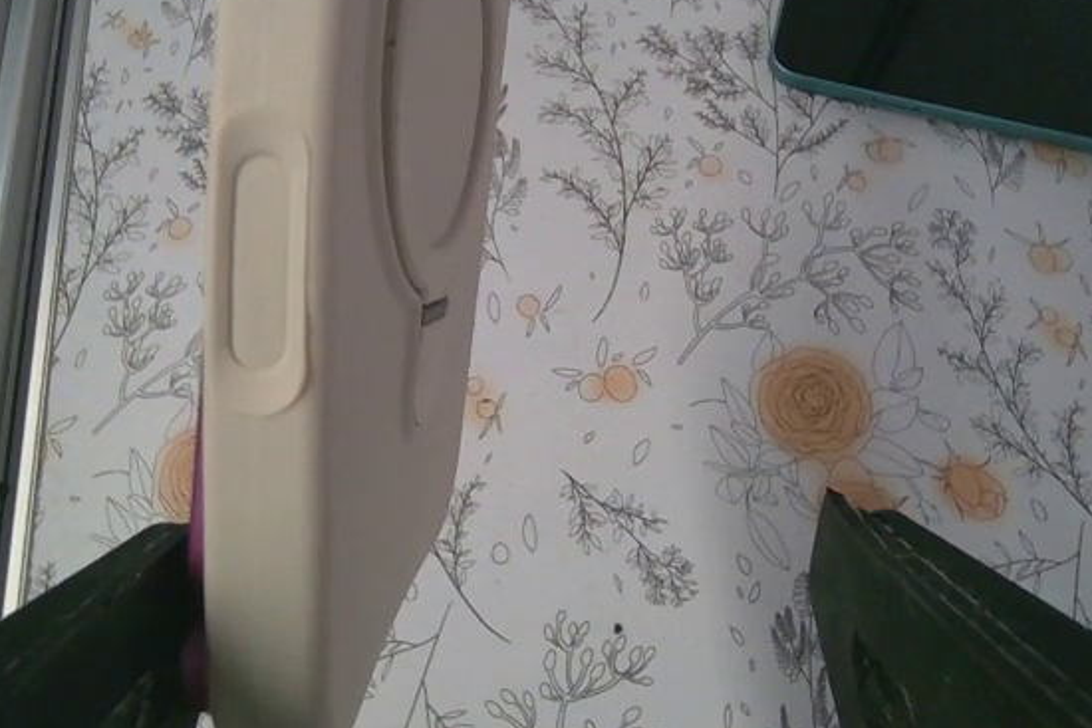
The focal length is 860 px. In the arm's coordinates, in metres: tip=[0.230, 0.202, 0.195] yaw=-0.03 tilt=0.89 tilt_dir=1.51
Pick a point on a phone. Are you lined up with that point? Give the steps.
Phone: at (278, 554)
Spot straight below the gripper: (519, 630)
Offset right in the picture ≈ -0.023 m
Offset up in the picture ≈ -0.002 m
Picture right, in the arm's axes = (cos(yaw), sin(yaw)) = (cos(-0.03), sin(-0.03)) = (1.000, -0.030)
Picture up, in the arm's axes = (-sin(yaw), cos(yaw)) = (0.030, 1.000)
Move = offset right * picture right + offset up * picture up = -0.023 * (1.000, -0.030) + (-0.002) * (0.030, 1.000) = (-0.023, -0.001) m
Target = tip + move = (0.230, 0.202) + (-0.023, -0.001) = (0.207, 0.201) m
Length of the move = sqrt((-0.023)^2 + (-0.001)^2) = 0.023 m
Lined up (within 0.02 m)? 0.023 >= 0.02, so no
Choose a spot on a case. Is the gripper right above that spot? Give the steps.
Case: at (342, 177)
Spot straight below the gripper: (519, 630)
Offset right in the picture ≈ -0.018 m
Offset up in the picture ≈ 0.029 m
Picture right, in the arm's axes = (cos(yaw), sin(yaw)) = (cos(-0.03), sin(-0.03)) = (1.000, -0.030)
Picture up, in the arm's axes = (-sin(yaw), cos(yaw)) = (0.030, 1.000)
Move = offset right * picture right + offset up * picture up = -0.018 * (1.000, -0.030) + 0.029 * (0.030, 1.000) = (-0.017, 0.030) m
Target = tip + move = (0.230, 0.202) + (-0.017, 0.030) = (0.213, 0.232) m
Length of the move = sqrt((-0.017)^2 + 0.030^2) = 0.034 m
Lined up (within 0.02 m)? 0.034 >= 0.02, so no
